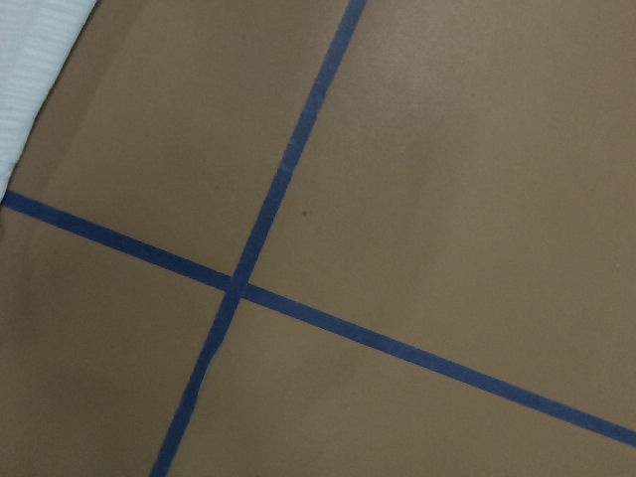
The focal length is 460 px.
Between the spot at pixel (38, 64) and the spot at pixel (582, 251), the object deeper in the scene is the spot at pixel (582, 251).
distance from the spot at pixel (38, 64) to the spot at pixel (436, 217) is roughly 9.7 inches
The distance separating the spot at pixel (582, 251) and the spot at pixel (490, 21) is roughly 6.3 inches.
